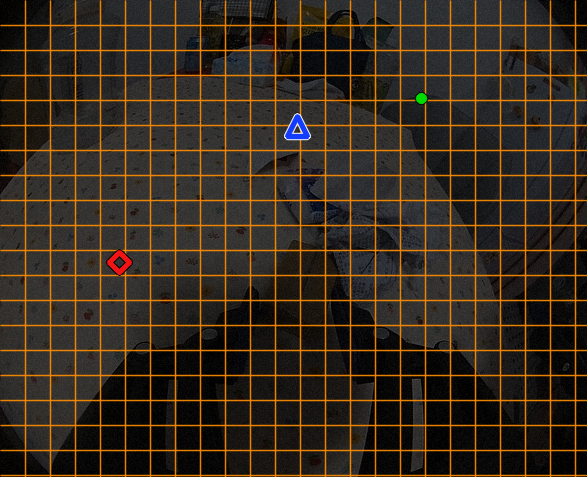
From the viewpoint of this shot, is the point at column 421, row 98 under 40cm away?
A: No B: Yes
A
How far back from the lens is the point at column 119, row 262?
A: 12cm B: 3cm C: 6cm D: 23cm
A
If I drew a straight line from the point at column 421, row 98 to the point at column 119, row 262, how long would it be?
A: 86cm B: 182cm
A
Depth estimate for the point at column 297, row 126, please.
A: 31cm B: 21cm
A
